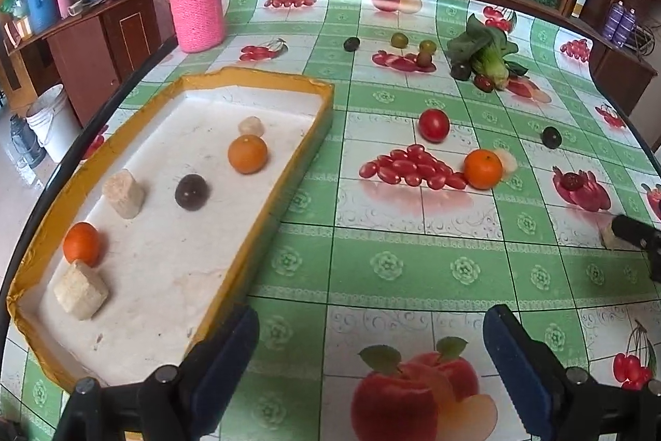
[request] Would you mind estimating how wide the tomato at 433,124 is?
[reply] ~31 millimetres
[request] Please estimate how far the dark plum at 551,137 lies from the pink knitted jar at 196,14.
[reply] ~486 millimetres
